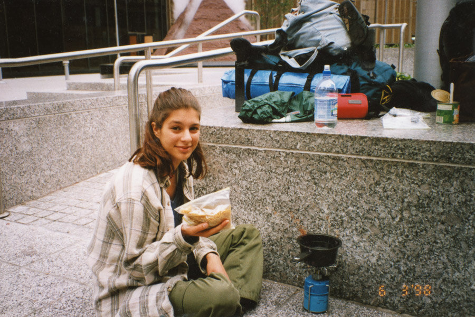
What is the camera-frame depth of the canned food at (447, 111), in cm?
256.8
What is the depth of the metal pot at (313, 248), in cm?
218.8
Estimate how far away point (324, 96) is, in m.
2.510
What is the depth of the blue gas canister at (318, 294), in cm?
228.7
